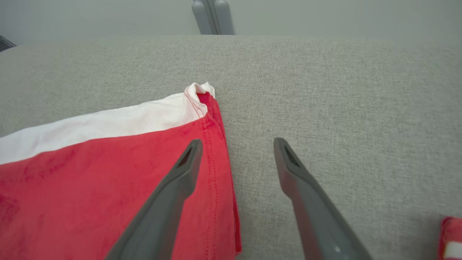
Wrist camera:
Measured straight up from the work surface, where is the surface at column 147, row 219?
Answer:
8.5 cm
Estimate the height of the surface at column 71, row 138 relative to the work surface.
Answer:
2.0 cm
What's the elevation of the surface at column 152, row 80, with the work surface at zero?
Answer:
0.0 cm
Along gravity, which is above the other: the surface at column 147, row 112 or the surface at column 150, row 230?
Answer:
The surface at column 150, row 230
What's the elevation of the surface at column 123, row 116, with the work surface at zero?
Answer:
1.8 cm
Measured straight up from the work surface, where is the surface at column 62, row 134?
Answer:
2.3 cm
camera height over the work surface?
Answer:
14.8 cm
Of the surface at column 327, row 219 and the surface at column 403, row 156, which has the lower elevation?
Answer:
The surface at column 403, row 156
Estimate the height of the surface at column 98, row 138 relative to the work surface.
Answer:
1.6 cm
